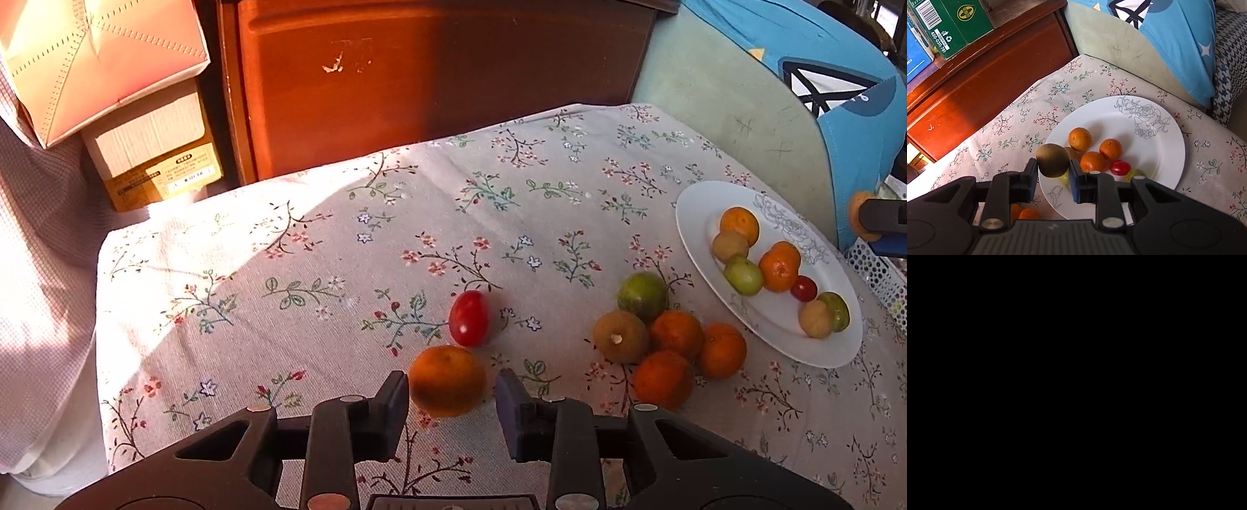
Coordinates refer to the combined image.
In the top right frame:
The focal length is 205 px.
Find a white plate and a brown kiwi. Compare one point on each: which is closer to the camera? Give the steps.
White plate: at (1159, 151), depth ≈ 23.4 cm
Brown kiwi: at (1052, 158), depth ≈ 13.8 cm
Comparison: 13.8 < 23.4
Closer to the camera: brown kiwi
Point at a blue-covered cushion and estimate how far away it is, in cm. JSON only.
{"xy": [1151, 13], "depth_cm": 21.9}
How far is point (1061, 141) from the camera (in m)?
0.313
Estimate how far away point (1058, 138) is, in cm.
31.8
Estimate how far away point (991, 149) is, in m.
0.384
